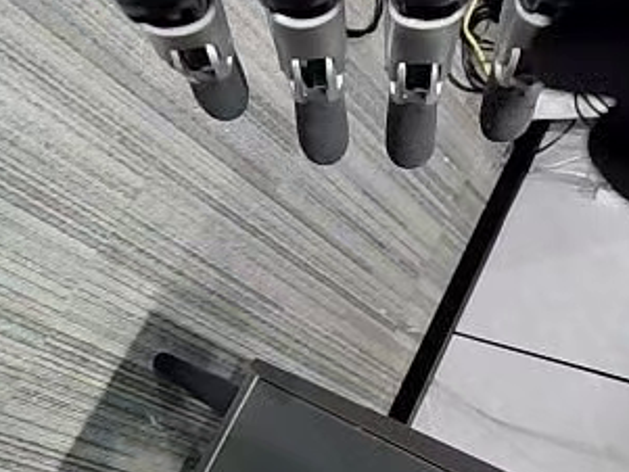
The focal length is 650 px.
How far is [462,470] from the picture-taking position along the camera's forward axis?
1.340 ft

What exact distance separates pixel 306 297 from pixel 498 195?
0.370 meters

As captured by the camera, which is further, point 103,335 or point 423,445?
point 103,335

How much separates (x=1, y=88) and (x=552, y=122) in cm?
79.7

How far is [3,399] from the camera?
75.0 centimetres

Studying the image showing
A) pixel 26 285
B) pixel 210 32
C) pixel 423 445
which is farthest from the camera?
pixel 26 285

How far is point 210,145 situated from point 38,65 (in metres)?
0.203

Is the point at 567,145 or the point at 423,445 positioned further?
the point at 567,145

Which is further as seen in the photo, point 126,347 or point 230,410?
point 126,347

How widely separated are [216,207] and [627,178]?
2.624 ft

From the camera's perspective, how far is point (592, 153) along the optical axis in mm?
73

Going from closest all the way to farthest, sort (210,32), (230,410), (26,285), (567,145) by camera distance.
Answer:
(210,32), (230,410), (26,285), (567,145)

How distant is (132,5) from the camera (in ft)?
0.417

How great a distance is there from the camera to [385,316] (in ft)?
3.518

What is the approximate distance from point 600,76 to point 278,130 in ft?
2.728

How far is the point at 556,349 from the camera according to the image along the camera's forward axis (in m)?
0.876

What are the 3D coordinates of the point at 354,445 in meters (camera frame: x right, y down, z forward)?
(0.029, 0.152, 0.474)

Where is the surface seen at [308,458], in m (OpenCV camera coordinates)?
(-0.004, 0.168, 0.497)

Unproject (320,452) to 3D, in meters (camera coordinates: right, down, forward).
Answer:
(0.006, 0.162, 0.492)

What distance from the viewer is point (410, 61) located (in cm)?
14.9

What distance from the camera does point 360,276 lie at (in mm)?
1022

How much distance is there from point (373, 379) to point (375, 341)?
6.7 centimetres

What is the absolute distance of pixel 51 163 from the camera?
2.393 ft
